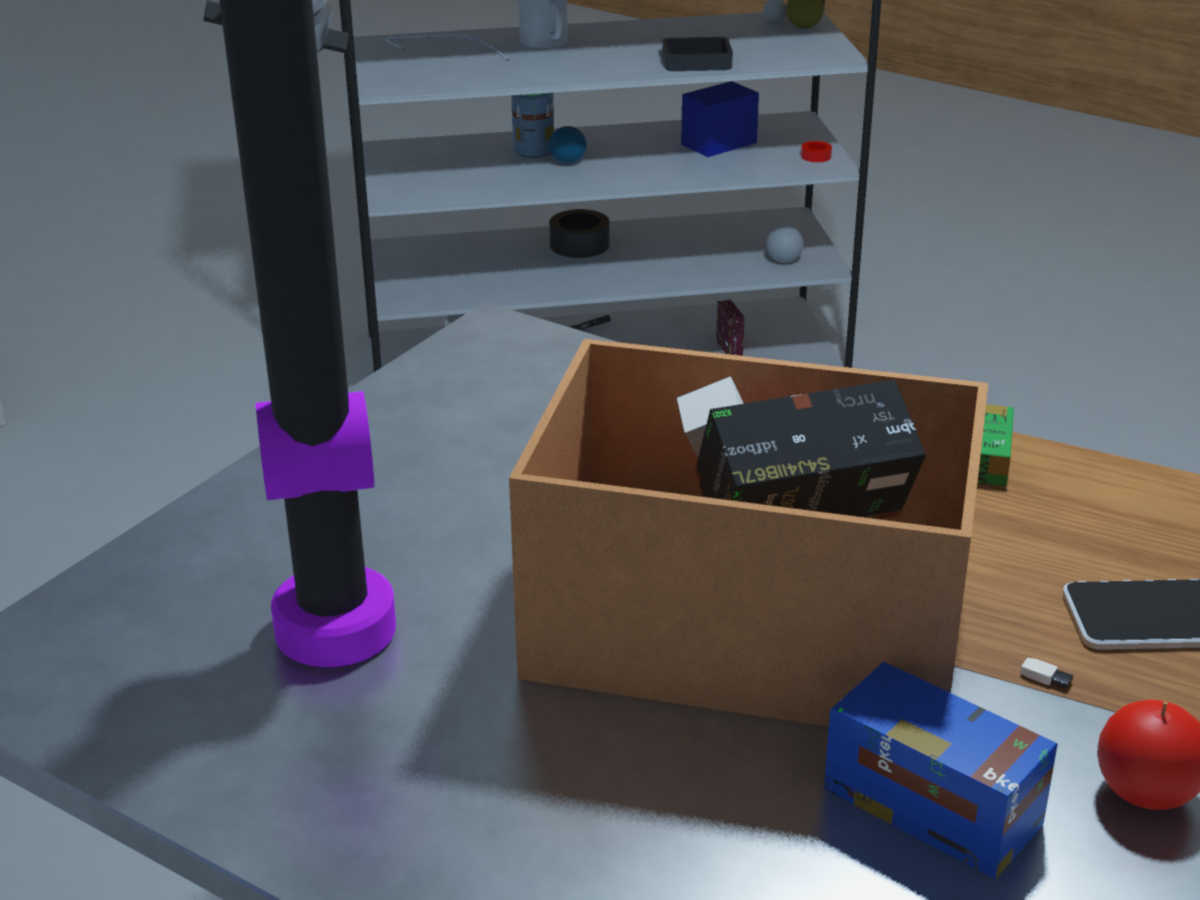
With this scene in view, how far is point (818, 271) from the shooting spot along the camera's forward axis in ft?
10.129

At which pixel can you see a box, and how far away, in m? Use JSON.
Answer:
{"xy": [815, 452], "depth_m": 1.131}

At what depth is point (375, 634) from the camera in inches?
48.47

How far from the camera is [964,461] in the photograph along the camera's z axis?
4.139ft

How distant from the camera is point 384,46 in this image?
2.967m

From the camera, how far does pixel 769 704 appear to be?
1.175 metres

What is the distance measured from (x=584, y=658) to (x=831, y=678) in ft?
0.564

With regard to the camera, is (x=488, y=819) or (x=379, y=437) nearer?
(x=488, y=819)

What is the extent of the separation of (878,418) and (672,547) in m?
0.165

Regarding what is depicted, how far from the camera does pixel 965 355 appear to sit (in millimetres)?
3242

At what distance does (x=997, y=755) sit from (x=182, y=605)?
2.023 feet

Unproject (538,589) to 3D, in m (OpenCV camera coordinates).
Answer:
(-0.042, 0.095, 1.172)

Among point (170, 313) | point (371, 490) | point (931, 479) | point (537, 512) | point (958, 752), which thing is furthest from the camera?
point (170, 313)

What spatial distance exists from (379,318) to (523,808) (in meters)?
1.932

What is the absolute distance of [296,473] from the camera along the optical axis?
1150mm

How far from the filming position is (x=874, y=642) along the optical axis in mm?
1126

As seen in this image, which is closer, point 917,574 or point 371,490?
point 917,574

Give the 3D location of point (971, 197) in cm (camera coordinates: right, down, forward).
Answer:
(84.0, -57.1, 387.3)
